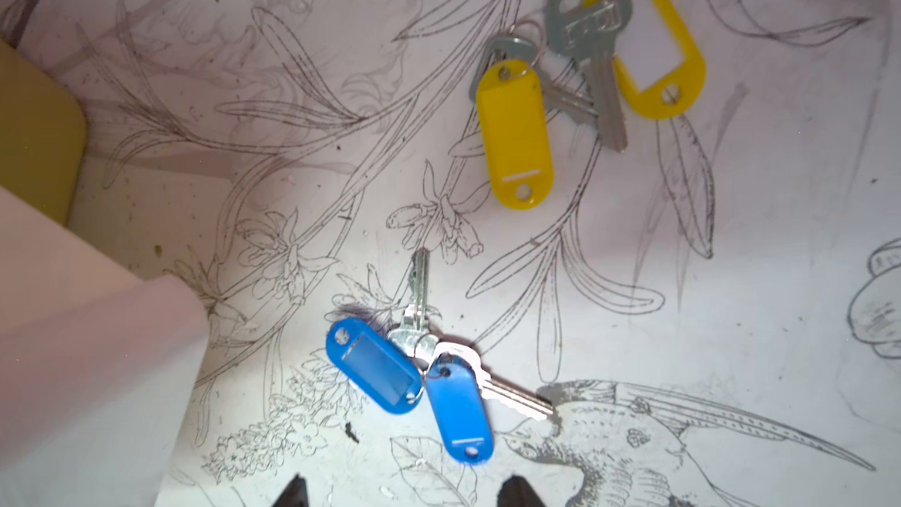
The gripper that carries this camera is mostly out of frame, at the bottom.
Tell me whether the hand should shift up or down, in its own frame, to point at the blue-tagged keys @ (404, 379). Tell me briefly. It's down in the gripper's frame.
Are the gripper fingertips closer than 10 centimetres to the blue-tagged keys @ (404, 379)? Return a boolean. true
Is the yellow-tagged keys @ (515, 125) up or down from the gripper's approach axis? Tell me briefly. It's up.
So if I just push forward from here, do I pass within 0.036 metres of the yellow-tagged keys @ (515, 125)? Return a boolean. false
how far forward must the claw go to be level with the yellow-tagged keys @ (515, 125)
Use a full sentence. Counting only the direction the gripper points, the yellow-tagged keys @ (515, 125) is ahead of the jaw tips by 0.086 metres.
